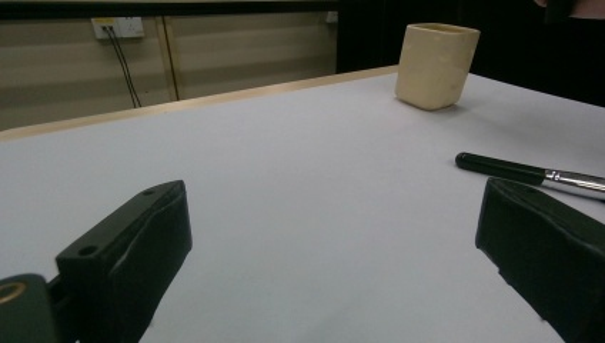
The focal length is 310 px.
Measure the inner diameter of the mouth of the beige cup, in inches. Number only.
3.2
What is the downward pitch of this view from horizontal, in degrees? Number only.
32
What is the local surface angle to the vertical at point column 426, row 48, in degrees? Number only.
0
